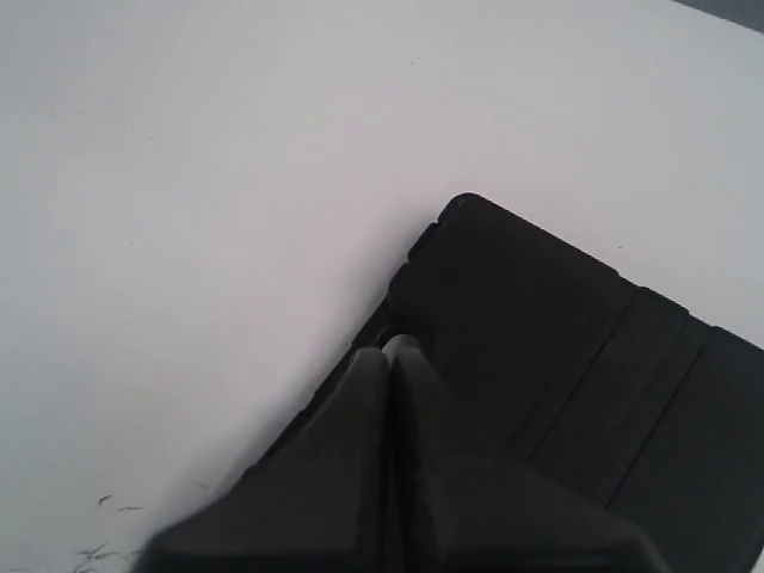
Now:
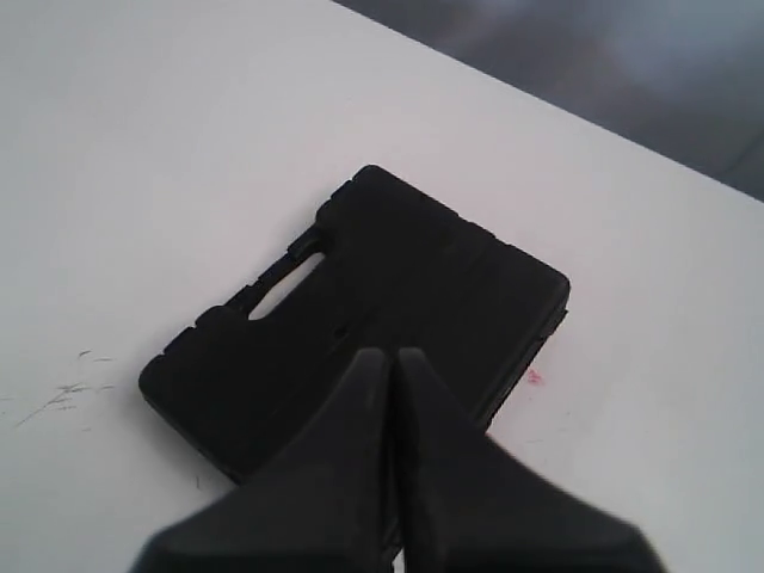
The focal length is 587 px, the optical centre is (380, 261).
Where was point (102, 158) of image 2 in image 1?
[93, 193]
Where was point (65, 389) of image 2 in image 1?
[87, 555]
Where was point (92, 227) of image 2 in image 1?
[93, 302]
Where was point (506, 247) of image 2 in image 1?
[710, 332]
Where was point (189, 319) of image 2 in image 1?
[232, 439]
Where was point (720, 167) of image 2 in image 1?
out of view
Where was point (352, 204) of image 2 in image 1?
[444, 263]
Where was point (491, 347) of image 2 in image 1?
[706, 531]
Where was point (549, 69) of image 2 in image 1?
out of view
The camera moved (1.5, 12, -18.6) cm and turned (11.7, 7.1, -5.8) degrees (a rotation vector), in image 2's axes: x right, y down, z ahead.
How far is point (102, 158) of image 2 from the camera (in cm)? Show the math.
In image 1: (93, 193)
Lens distortion: small
Corrected for the turn = (93, 193) rotated by (-11.7, -7.1, 5.8) degrees = (2, 278)
Disparity in y = 278 - 158 = 120 px
Pixels from centre = 278 - 261 = 17 px
Depth = (focal length × move down - pixels from centre × move ahead) / disparity = (587 × 12 - 17 × (-18.6)) / 120 = (7044 - (-316.2)) / 120 = 7360.2 / 120 = 61.3 cm
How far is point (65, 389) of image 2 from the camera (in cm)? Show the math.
In image 1: (87, 555)
Lens distortion: small
Corrected for the turn = (87, 555) rotated by (-11.7, -7.1, 5.8) degrees = (-104, 715)
Disparity in y = 715 - 389 = 326 px
Pixels from centre = 715 - 261 = 454 px
Depth = (focal length × move down - pixels from centre × move ahead) / disparity = (587 × 12 - 454 × (-18.6)) / 326 = (7044 - (-8444.4)) / 326 = 15488.4 / 326 = 47.5 cm
